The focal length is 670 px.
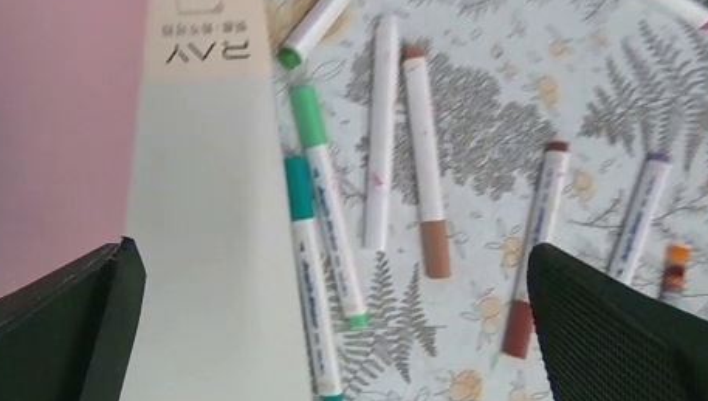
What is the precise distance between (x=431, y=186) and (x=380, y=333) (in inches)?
3.16

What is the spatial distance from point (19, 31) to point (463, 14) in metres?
0.229

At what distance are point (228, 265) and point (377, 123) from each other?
4.16 inches

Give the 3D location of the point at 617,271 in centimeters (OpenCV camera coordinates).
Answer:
(15.1, 4.1, 38.7)

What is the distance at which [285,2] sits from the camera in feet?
1.110

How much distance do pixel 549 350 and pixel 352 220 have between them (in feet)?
0.689

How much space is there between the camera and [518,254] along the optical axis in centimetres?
37.4

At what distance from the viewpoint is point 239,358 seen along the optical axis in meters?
0.305

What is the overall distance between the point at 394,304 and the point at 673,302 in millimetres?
176

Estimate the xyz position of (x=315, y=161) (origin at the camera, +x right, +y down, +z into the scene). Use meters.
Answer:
(-0.019, -0.020, 0.331)

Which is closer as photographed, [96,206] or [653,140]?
[96,206]

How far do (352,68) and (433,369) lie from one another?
0.535 ft

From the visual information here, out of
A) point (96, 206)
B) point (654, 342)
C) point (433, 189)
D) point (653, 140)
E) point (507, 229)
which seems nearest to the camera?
point (654, 342)

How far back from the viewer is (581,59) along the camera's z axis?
39.6 cm

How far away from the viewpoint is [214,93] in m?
0.306

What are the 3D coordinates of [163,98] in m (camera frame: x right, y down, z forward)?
(-0.087, -0.047, 0.300)

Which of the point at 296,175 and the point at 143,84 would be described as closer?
the point at 143,84

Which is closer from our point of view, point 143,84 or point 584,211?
point 143,84

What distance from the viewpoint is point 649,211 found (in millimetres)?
393

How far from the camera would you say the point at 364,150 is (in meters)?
0.348

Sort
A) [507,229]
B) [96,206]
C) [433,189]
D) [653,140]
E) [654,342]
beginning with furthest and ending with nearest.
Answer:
1. [653,140]
2. [507,229]
3. [433,189]
4. [96,206]
5. [654,342]

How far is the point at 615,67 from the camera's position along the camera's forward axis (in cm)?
40.4

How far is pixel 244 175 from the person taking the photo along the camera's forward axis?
1.013 feet
